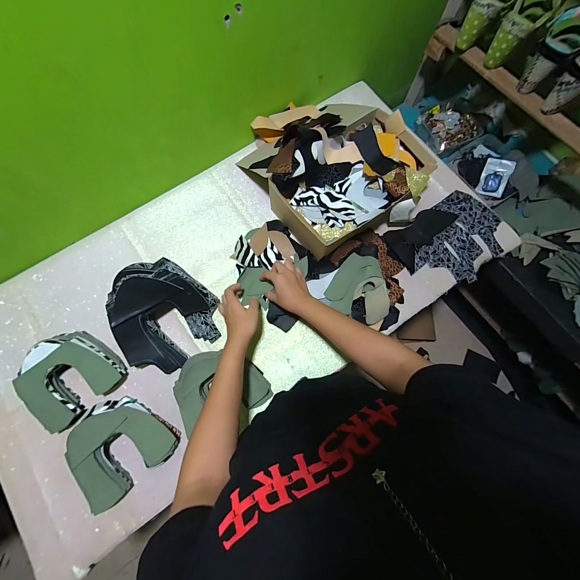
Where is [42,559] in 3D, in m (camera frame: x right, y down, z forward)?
(-0.440, 0.479, 0.456)

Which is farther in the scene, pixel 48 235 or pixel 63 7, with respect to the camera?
pixel 48 235

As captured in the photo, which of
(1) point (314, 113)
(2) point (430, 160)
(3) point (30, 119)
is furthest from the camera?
(1) point (314, 113)

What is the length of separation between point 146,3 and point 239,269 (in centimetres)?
45.3

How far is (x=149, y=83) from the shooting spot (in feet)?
1.54

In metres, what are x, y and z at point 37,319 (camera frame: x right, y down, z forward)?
(-0.563, 0.067, 0.573)

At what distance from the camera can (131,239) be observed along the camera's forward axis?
2.032 ft

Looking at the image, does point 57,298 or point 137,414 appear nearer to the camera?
point 137,414

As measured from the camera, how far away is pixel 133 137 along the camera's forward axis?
0.53 m

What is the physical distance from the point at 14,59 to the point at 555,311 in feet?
3.95

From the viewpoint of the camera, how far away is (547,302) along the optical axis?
69.1cm

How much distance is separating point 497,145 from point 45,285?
51.25 inches

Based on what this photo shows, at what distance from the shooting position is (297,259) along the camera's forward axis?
0.60m

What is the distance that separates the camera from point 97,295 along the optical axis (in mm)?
588

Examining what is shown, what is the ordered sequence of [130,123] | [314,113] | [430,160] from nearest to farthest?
[130,123] → [430,160] → [314,113]

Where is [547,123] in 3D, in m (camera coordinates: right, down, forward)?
(0.571, -0.370, 0.570)

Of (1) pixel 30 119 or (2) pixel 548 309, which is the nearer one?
(1) pixel 30 119

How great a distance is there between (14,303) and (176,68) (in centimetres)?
60.7

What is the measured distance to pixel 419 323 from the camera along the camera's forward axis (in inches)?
50.28

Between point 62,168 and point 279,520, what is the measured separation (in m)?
0.66

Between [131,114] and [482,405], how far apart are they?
161.5 centimetres

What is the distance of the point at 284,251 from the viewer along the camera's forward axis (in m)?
0.59

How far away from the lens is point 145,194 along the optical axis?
0.63 metres
